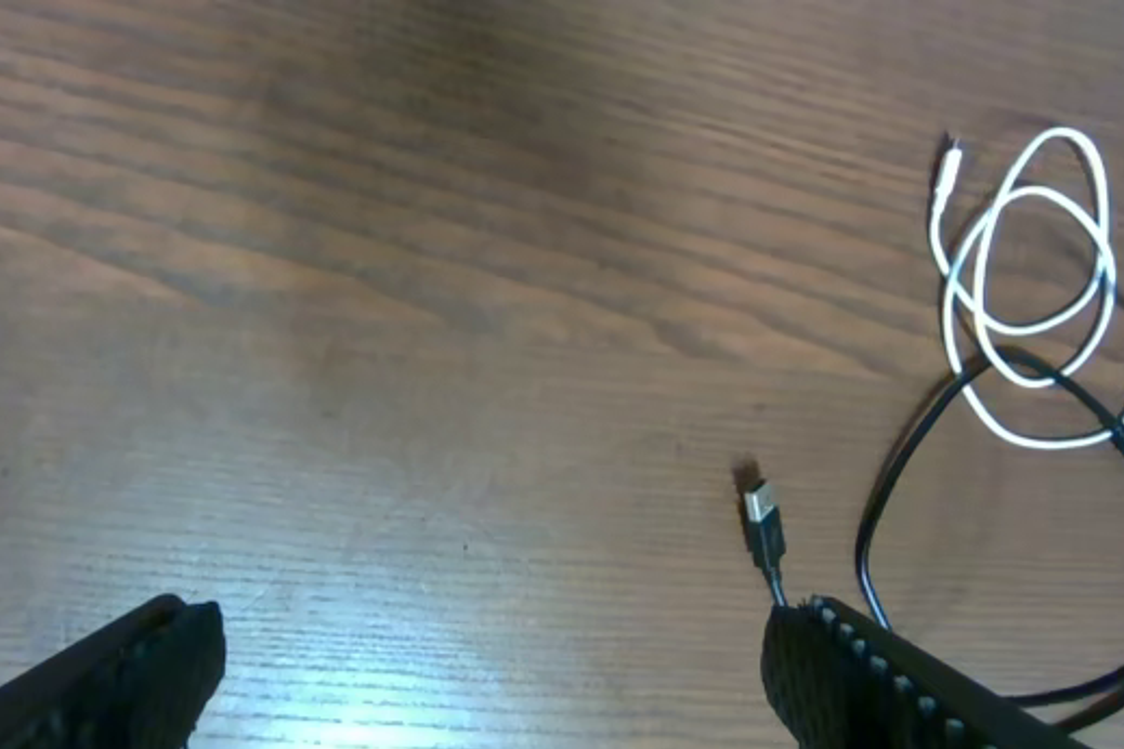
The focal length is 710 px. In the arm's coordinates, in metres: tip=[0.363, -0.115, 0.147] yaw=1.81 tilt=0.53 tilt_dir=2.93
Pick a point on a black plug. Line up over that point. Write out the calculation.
Black plug: pixel (761, 522)
Spot straight below the gripper: (385, 493)
Error right in the image ≈ 0.144 m
Error up in the image ≈ -0.013 m
Image right, in the arm's axes = (cos(yaw), sin(yaw)) = (cos(1.81), sin(1.81)) = (-0.237, 0.972)
Image up, in the arm's axes = (-sin(yaw), cos(yaw)) = (-0.972, -0.237)
Move = error right * image right + error up * image up = 0.144 * (-0.237, 0.972) + (-0.013) * (-0.972, -0.237) = (-0.021, 0.143) m
Goal = tip + move = (0.363, -0.115) + (-0.021, 0.143) = (0.342, 0.028) m
Length of the move = sqrt((-0.021)^2 + 0.143^2) = 0.145 m
Lined up before moving (within 0.02 m)? 0.145 >= 0.02, so no
